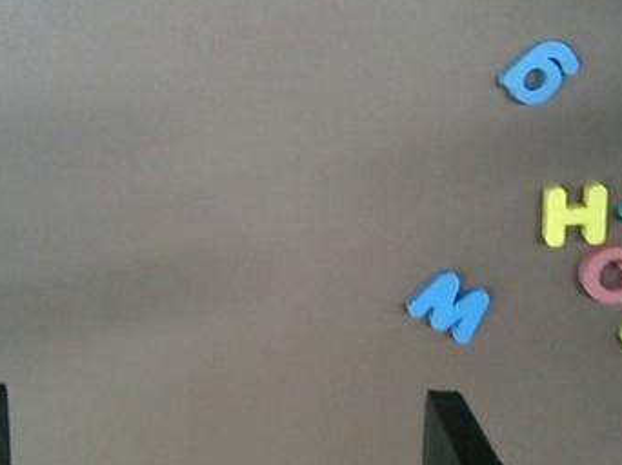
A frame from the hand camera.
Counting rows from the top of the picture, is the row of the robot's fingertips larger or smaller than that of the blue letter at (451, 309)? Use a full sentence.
The row number is larger for the robot's fingertips.
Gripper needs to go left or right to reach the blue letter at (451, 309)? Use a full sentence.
With respect to the fingers, the blue letter at (451, 309) is located on the right.
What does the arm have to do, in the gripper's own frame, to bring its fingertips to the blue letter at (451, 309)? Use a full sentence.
Using the gripper's own axes, the move from the fingertips to the blue letter at (451, 309) is 111 mm to the right, 37 mm down and 209 mm forward.
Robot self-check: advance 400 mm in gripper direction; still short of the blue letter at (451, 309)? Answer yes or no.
no
